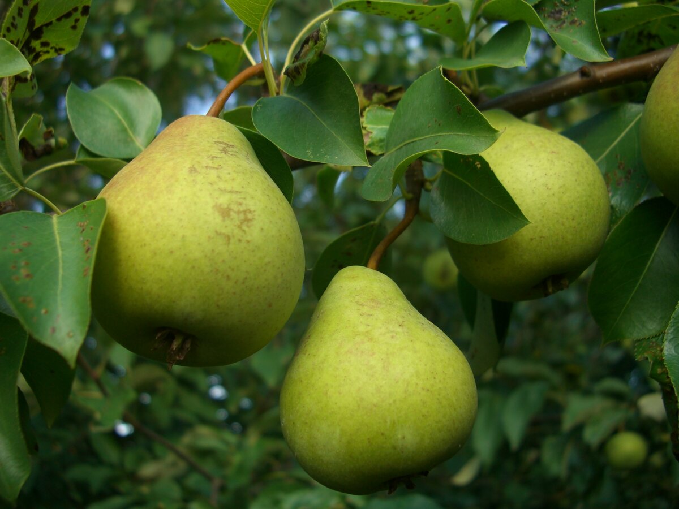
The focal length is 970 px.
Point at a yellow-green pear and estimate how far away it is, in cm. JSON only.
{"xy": [196, 250], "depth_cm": 33.3}
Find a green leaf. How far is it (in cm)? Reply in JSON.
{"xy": [428, 131], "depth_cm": 38.6}
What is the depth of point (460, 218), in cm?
39.8
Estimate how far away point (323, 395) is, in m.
0.355
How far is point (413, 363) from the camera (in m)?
0.356
